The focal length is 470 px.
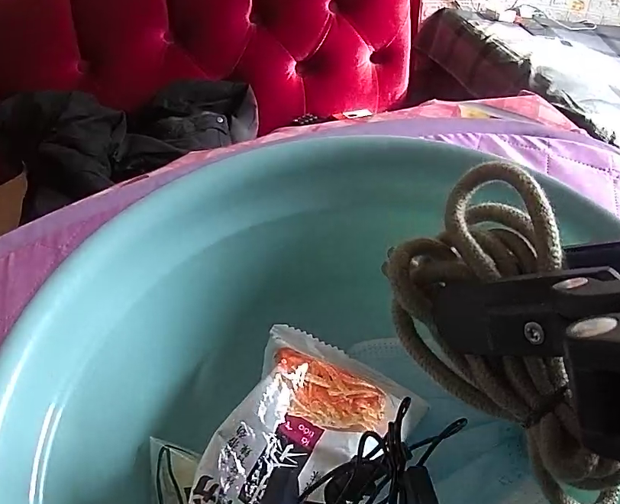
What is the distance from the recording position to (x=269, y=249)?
20.1 centimetres

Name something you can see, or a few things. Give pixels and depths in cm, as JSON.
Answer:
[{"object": "snack packet", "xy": [277, 430], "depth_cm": 14.4}, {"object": "teal basin", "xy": [63, 384], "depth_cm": 14.2}]

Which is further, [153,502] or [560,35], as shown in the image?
[560,35]

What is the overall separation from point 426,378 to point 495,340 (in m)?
0.102

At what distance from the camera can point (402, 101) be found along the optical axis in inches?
45.39

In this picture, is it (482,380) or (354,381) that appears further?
(354,381)

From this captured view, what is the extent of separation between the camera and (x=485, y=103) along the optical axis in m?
0.458

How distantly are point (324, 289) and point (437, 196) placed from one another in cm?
6.5

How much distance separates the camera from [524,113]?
1.453 ft

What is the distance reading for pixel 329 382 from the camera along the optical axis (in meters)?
0.163

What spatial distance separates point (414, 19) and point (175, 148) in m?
0.800

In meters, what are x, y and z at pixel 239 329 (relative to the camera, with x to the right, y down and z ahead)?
(-0.032, 0.034, 0.206)

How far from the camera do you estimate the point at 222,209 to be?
189 millimetres

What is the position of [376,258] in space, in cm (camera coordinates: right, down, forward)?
(3.0, 0.3, 21.0)

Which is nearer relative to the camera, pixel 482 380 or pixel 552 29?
pixel 482 380

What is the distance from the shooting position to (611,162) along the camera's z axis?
1.128 ft

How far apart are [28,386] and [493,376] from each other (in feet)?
0.465

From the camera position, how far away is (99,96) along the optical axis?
0.835 m
